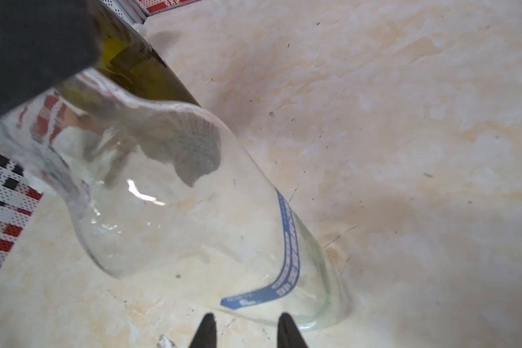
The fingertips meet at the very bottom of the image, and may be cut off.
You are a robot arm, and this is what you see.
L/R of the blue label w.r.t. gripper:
right
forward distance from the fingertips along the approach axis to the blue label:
0.026 m
